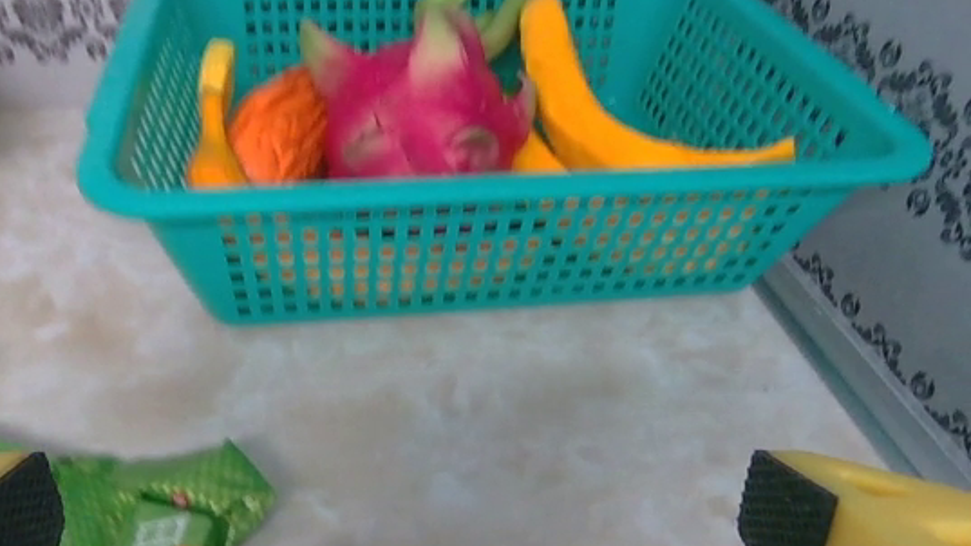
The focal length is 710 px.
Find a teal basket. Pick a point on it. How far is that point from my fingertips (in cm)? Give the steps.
Where the fingertips would meet: at (402, 487), depth ≈ 9.3 cm
Teal basket: at (689, 58), depth ≈ 44.5 cm
Forward = object depth − fingertip depth = 44.5 − 9.3 = 35.2 cm
Right of the fingertips ≈ 18.3 cm
Down from the fingertips ≈ -13.6 cm
Distance = √(forward² + right² + down²) = √(35.2² + 18.3² + (-13.6)²) = 41.9 cm
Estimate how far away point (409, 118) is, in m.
0.328
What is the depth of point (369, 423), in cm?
30.4
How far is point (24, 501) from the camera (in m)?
0.086
